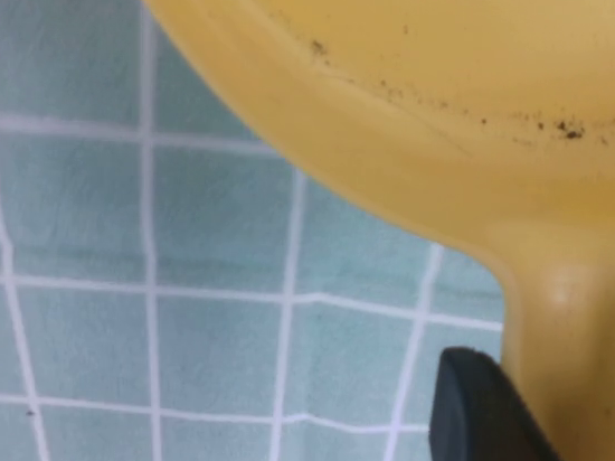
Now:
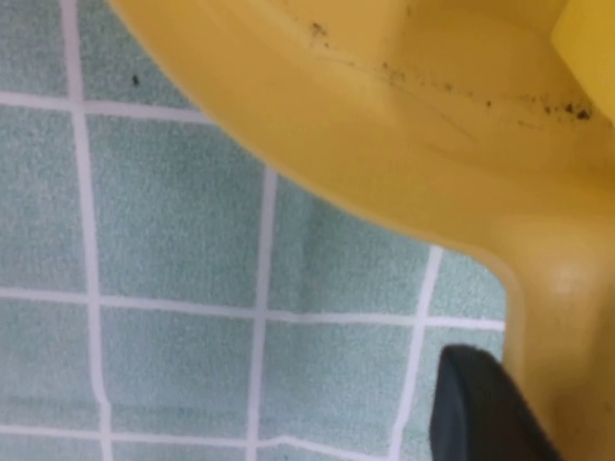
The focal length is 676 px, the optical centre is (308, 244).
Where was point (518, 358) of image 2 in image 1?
moved
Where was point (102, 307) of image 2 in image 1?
[154, 147]
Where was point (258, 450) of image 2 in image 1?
[294, 306]
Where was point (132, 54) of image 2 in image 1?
out of view
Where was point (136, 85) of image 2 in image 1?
out of view
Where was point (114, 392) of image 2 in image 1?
[161, 240]
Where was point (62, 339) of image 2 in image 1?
[114, 182]
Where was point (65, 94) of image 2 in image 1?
out of view
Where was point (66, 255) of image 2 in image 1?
[123, 90]
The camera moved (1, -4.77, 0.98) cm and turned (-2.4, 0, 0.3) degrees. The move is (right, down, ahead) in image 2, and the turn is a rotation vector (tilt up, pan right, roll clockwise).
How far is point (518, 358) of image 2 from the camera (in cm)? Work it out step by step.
Match in image 1: it moved, so can't triangulate
Estimated depth ≈ 11.5 cm
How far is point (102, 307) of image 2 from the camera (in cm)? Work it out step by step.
Match in image 1: (154, 147)
Lens distortion: small
With the camera's turn undone = (154, 147) rotated by (2.4, 0, -0.3) degrees = (152, 119)
Disparity in y = 119 - 307 = -188 px
Pixels from centre = 119 - 244 = -125 px
Depth = (focal length * move down - pixels from centre * move ahead) / disparity = (676 * (-4.77) - (-125) * 0.98) / (-188) = (-3224.52 - (-122.5)) / (-188) = -3102.02 / (-188) = 16.5 cm
